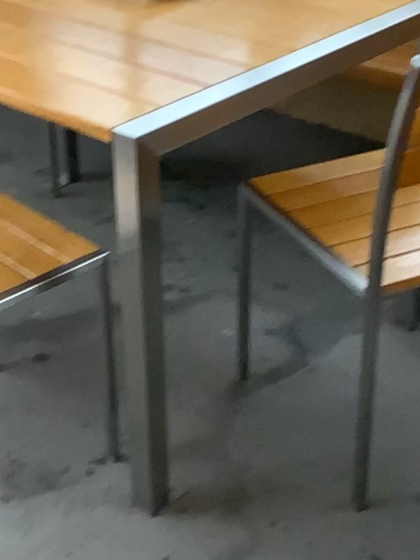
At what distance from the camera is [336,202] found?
2.15m

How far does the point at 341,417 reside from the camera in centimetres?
227

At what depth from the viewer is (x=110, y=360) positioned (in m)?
2.27

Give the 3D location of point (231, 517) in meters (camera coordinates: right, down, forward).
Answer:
(0.04, 0.42, 1.99)

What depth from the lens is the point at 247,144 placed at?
3.30m

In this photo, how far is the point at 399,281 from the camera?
1.87 meters

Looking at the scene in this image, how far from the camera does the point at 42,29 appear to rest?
202 cm

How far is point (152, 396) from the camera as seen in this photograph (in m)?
1.91

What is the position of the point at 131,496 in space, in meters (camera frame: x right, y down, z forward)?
(-0.14, 0.39, 2.01)

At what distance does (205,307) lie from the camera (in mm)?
2614

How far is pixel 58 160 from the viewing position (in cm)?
319
